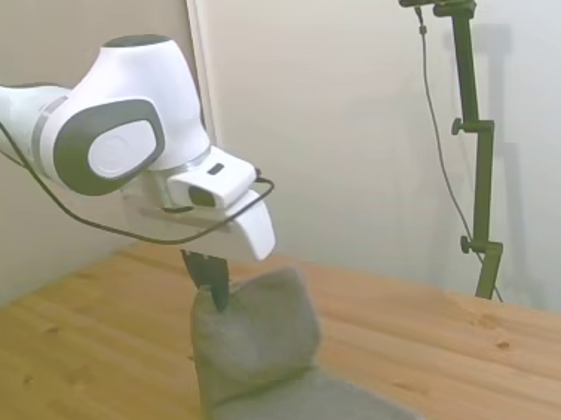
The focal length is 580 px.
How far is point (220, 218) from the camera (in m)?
0.640
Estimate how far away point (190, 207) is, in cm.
64.9
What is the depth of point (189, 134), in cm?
61.2
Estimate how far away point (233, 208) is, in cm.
61.1
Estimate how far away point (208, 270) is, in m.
0.709
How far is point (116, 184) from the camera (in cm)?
55.2
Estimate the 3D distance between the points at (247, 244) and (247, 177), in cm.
7.3
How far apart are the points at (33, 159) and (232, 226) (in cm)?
21.5
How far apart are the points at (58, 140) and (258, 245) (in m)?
0.237
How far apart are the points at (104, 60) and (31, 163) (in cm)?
12.9
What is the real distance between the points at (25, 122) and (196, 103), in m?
0.172
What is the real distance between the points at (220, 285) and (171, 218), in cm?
11.0
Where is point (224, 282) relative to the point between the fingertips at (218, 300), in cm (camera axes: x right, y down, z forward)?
0.8, -2.6, -1.7
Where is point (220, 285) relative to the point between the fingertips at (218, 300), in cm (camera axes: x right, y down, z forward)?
0.3, -2.4, -2.5
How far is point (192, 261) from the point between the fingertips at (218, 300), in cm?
7.0
